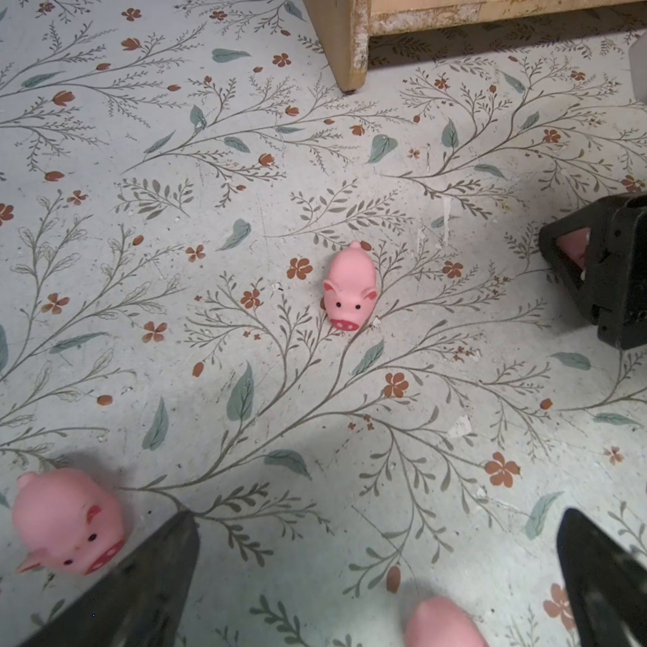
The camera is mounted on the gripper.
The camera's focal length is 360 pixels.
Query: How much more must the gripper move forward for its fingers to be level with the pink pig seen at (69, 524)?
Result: 4.4 cm
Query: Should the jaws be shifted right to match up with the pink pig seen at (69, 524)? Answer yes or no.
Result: no
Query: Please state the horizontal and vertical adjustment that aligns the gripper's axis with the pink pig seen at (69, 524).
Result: left by 13.1 cm; down by 5.4 cm
